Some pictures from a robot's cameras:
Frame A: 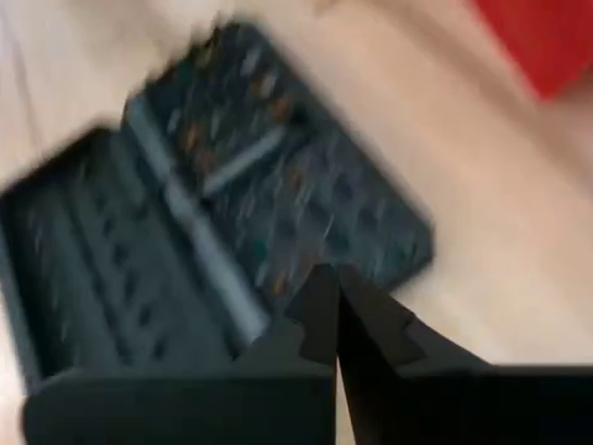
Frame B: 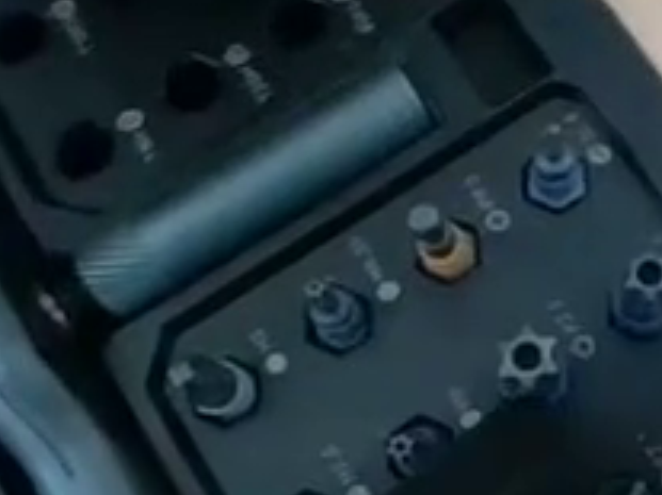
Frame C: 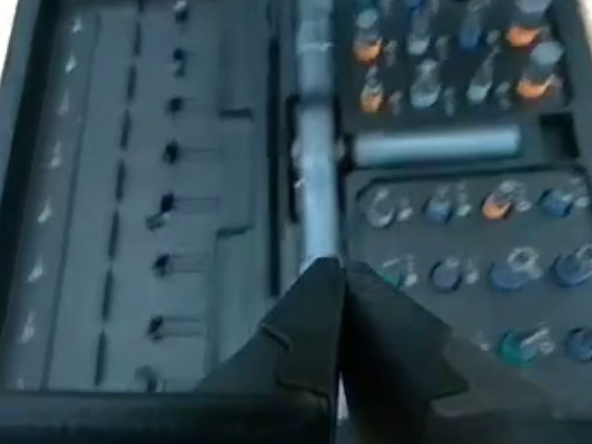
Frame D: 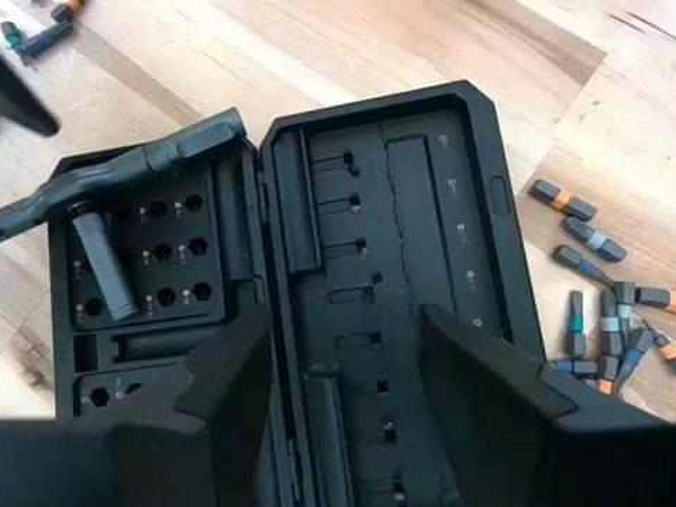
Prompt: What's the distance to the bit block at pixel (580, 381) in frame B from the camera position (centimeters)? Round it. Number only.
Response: 12

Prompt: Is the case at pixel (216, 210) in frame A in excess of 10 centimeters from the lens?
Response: yes

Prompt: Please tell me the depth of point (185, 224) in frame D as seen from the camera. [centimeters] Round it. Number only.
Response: 18

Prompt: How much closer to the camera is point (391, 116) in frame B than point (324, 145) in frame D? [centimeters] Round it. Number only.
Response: 6

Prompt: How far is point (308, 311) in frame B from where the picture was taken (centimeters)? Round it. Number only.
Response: 12

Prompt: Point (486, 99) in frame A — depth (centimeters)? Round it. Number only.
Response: 18

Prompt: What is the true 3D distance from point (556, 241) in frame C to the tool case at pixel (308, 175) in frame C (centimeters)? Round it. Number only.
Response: 7

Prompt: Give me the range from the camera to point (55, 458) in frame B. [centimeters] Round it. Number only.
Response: 12

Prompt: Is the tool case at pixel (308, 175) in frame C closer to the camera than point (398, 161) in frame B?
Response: no

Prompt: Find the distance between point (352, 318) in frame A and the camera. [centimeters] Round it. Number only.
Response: 8

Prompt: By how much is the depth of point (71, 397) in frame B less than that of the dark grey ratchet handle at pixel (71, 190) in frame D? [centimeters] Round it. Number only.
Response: 4

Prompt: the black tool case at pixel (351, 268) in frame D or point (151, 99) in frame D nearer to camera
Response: black tool case at pixel (351, 268) in frame D

